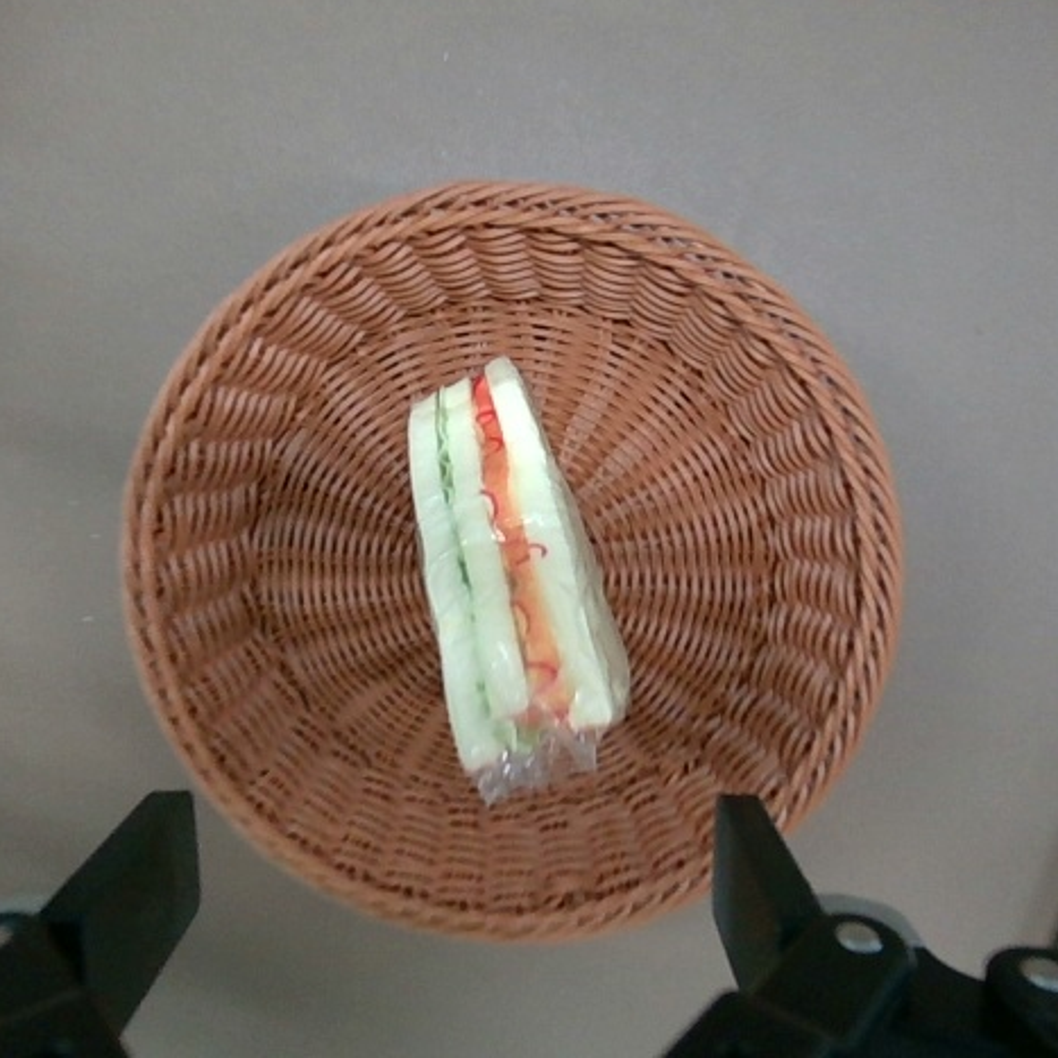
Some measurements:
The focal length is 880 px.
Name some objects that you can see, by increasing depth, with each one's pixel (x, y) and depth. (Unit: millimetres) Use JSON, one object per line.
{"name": "wrapped sandwich", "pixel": [533, 653], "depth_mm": 268}
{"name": "brown wicker basket", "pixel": [730, 476], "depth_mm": 360}

